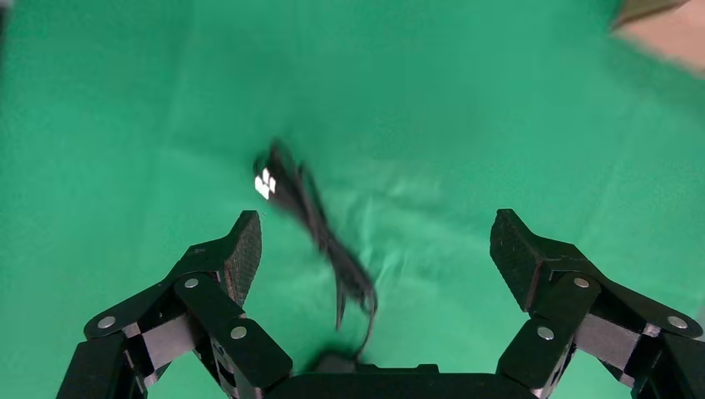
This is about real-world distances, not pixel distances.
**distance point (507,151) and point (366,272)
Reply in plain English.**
~129 mm

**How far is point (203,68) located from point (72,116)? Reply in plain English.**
79 mm

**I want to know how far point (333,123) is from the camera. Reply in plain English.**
Roughly 229 mm from the viewpoint.

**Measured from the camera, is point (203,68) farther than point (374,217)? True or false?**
False

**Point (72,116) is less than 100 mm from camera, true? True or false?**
False

